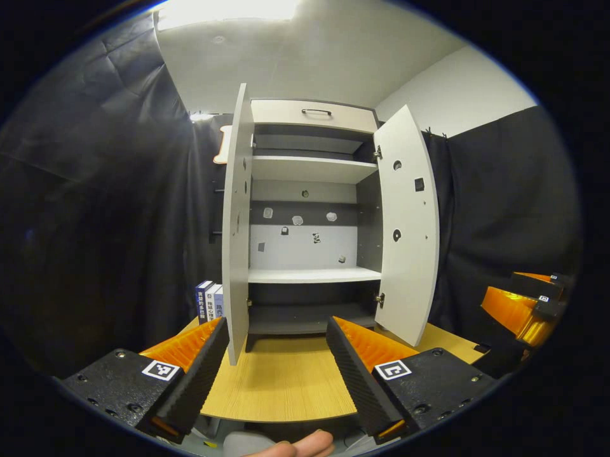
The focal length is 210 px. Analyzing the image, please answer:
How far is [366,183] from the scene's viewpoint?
2.408 ft

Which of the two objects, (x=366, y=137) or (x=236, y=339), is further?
(x=366, y=137)

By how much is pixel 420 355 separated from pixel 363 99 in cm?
234.0

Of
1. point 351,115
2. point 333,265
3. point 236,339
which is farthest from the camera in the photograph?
point 333,265

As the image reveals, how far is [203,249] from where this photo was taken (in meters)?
0.940

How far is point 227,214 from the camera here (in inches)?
13.55

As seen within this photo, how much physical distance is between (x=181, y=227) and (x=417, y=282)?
1.060 m

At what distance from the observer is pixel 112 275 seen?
0.512 m

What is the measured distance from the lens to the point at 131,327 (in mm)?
541

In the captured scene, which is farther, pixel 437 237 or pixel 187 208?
pixel 187 208

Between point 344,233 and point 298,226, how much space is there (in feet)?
0.648

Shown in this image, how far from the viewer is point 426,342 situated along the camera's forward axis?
576 mm

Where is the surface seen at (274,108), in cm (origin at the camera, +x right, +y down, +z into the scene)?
(-8.7, -45.4, 55.9)

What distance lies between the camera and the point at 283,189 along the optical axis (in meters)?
0.813

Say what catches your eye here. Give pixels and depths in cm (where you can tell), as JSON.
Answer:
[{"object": "table", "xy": [284, 386]}, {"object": "shoe cabinet", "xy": [311, 222], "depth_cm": 82.5}]

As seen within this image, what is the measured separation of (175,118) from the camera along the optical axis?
85.9cm

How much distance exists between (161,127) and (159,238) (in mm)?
683

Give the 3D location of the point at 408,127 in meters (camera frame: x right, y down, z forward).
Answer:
(0.282, -0.298, 0.423)
